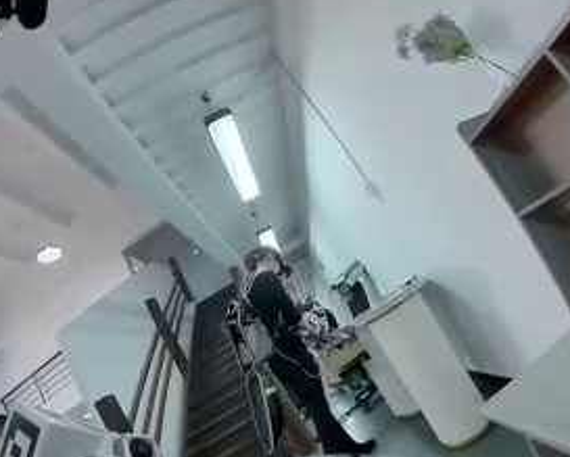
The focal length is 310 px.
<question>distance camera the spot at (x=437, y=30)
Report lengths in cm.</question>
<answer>~45.0 centimetres</answer>
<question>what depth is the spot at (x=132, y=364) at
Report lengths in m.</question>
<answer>~2.363 metres</answer>
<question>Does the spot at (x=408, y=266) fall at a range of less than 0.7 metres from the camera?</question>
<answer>no</answer>
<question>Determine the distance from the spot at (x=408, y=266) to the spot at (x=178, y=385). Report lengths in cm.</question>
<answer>~246.0 centimetres</answer>
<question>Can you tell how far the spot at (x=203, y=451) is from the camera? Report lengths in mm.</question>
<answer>~1934 millimetres</answer>
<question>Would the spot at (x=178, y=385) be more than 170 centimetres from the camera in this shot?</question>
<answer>yes</answer>
